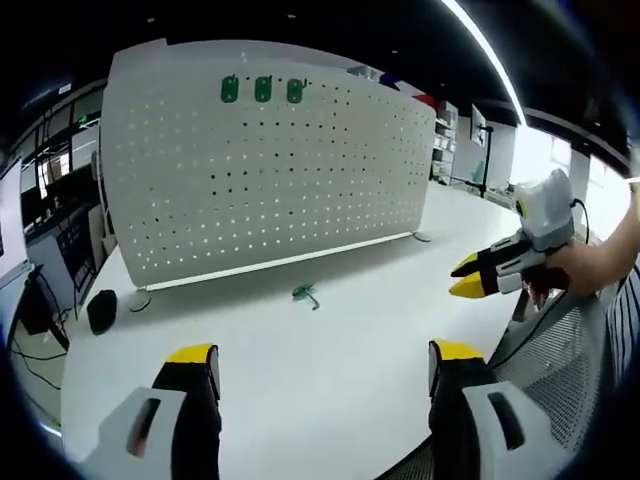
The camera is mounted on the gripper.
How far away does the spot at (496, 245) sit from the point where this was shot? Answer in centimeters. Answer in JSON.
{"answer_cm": 21.4}

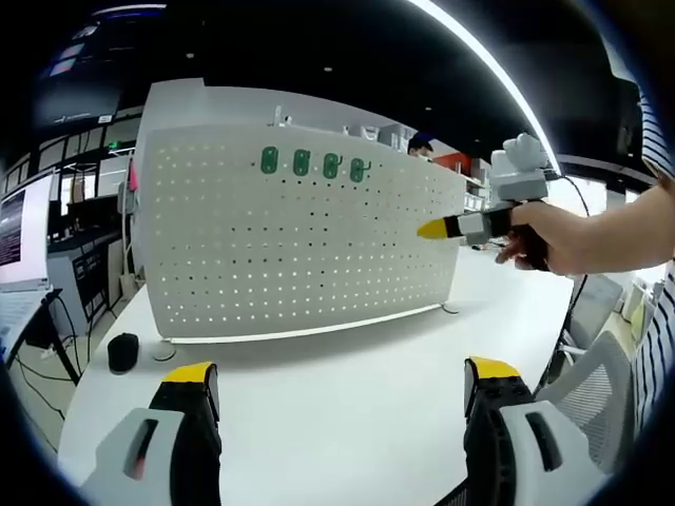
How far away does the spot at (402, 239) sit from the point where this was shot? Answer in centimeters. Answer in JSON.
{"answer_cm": 46.5}

